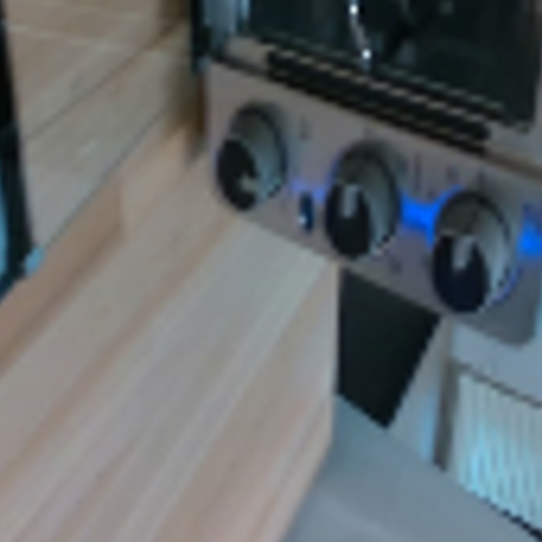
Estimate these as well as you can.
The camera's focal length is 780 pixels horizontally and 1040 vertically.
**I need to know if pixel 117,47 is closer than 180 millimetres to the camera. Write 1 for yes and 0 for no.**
0

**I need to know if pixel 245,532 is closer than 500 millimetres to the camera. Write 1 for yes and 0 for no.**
0

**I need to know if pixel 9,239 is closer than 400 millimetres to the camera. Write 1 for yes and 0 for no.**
1

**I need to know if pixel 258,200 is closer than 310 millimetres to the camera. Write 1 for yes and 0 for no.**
0

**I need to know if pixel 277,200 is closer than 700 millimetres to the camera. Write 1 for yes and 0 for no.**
1

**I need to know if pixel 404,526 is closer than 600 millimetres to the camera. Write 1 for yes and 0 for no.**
0

